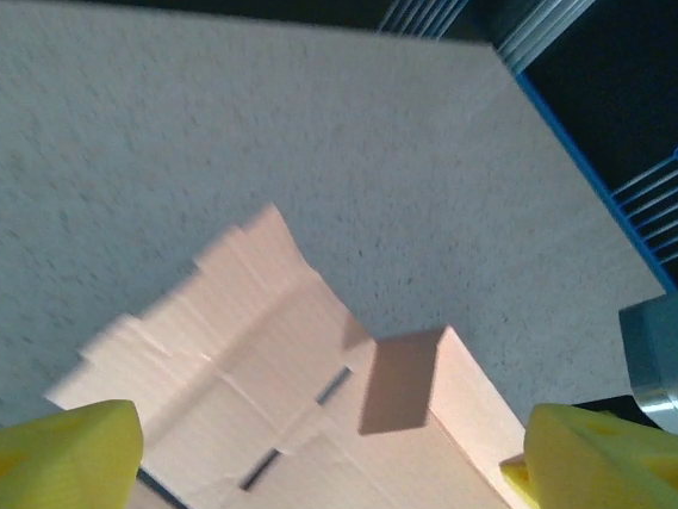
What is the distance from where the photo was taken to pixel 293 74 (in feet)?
1.398

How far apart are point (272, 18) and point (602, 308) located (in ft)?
1.477

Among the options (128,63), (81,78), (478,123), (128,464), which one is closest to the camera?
(128,464)

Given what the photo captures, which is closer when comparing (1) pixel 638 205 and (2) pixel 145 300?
(2) pixel 145 300

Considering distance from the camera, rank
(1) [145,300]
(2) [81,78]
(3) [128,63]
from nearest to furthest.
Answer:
(1) [145,300] → (2) [81,78] → (3) [128,63]

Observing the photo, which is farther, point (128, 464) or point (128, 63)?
point (128, 63)

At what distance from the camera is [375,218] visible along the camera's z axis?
15.27 inches

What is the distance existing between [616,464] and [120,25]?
40.8cm

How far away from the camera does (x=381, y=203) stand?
0.401 m

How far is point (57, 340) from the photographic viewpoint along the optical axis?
9.01 inches

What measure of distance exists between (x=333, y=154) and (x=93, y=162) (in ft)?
0.624

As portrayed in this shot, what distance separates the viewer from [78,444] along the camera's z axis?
0.071m

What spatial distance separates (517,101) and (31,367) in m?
0.636

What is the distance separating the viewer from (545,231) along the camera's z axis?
1.683 ft

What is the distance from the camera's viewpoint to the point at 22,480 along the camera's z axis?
2.38 inches

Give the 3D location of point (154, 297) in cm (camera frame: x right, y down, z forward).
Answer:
(-10.7, 2.5, 26.5)

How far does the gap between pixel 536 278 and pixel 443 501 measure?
11.08 inches

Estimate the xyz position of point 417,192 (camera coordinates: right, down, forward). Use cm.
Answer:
(7.3, -5.7, 43.3)

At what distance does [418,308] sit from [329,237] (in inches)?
3.49

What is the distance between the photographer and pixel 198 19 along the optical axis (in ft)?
1.305

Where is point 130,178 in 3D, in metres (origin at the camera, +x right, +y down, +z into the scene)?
(-0.134, -0.049, 0.292)

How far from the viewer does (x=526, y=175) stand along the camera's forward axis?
0.552 meters

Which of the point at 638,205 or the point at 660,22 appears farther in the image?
the point at 638,205
